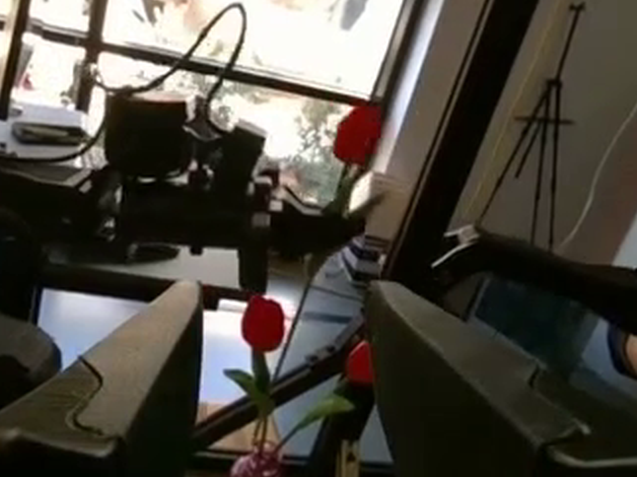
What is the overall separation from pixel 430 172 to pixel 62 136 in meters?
0.88

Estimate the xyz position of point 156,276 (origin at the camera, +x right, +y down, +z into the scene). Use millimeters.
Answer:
(-259, 61, 995)

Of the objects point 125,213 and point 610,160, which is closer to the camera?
point 125,213

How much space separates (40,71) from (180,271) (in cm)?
256.4

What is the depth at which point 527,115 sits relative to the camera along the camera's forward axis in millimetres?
3602

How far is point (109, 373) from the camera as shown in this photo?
0.07 meters

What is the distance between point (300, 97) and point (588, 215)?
5.196 ft

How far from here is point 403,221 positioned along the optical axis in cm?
61.9

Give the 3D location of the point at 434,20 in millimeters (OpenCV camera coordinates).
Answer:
(585, -1126, 3354)

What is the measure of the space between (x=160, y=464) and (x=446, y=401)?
3.6 cm

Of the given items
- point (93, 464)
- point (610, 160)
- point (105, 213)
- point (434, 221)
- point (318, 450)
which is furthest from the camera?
point (610, 160)

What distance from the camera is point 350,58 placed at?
3.55m

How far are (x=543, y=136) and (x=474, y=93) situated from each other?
320.7 centimetres

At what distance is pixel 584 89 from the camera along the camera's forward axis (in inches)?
134.73

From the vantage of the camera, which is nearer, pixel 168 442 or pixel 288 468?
pixel 168 442

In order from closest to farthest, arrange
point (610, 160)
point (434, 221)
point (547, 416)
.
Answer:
point (547, 416)
point (434, 221)
point (610, 160)

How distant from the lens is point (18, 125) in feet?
3.86

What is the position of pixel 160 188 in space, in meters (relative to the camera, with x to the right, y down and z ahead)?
(-0.134, -0.042, 0.524)

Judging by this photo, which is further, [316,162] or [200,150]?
[316,162]

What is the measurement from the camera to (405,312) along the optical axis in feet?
0.32

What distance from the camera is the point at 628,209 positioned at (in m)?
3.33

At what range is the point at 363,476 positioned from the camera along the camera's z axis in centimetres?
79.8

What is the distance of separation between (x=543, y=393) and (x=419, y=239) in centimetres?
54.7
